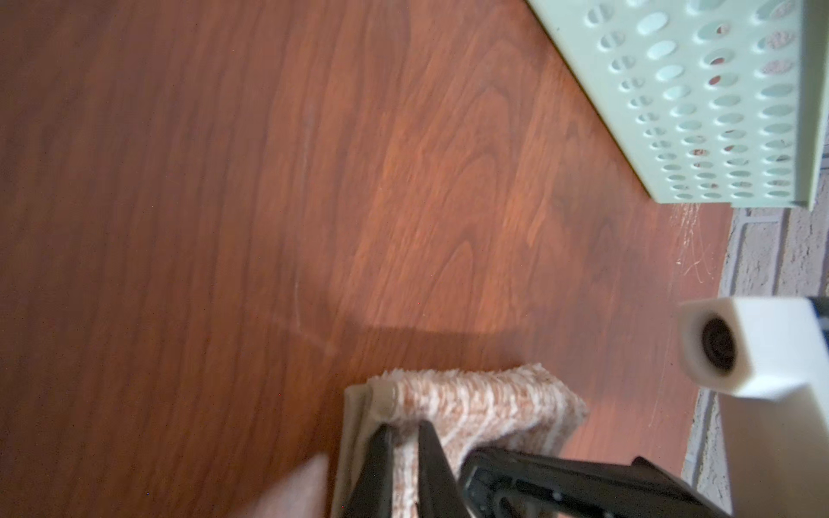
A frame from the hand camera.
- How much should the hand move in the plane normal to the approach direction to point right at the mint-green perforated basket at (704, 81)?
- Shift 13.2 centimeters right and 9.8 centimeters up.
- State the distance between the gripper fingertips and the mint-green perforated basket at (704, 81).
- Distance is 18.7 centimeters.
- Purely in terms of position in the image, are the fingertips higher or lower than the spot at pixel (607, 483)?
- The fingertips are higher in the image.
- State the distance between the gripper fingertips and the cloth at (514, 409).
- Distance is 5.1 centimeters.
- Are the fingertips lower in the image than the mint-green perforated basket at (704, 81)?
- Yes.
